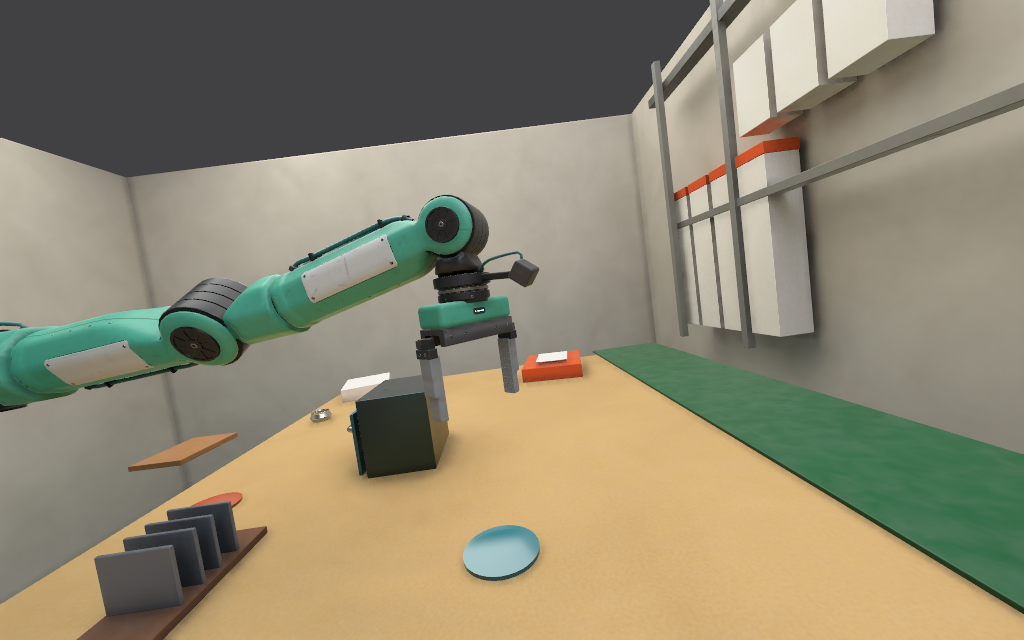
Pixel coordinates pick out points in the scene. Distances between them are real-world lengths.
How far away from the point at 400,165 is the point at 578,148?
1.237m

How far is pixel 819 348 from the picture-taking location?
134.6 cm

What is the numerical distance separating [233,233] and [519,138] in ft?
6.796

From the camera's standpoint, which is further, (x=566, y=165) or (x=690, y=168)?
(x=566, y=165)

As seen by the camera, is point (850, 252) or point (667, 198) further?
point (667, 198)

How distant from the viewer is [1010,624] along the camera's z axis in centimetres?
32.4

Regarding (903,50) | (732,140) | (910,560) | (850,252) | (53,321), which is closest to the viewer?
(910,560)

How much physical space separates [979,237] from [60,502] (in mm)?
3724

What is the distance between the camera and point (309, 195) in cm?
265.8

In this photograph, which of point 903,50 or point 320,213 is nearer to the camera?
point 903,50

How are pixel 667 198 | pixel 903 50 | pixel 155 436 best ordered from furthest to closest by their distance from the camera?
pixel 155 436
pixel 667 198
pixel 903 50

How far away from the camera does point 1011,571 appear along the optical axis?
1.197 ft

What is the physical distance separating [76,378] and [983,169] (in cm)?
170.8

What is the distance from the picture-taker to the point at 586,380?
52.69 inches

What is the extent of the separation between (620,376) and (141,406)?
9.907ft

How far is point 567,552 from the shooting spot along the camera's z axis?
48.6cm

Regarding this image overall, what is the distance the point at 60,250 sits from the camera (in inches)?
84.77

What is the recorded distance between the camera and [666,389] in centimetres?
108.3

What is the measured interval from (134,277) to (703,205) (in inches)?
136.33

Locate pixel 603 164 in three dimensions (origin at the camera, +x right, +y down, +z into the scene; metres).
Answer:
(0.640, -1.087, 2.708)

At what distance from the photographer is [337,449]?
98.1cm

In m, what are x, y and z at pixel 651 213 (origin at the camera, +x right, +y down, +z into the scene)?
(0.929, -0.709, 2.579)

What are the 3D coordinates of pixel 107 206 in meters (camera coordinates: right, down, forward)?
(-2.563, -0.719, 2.454)
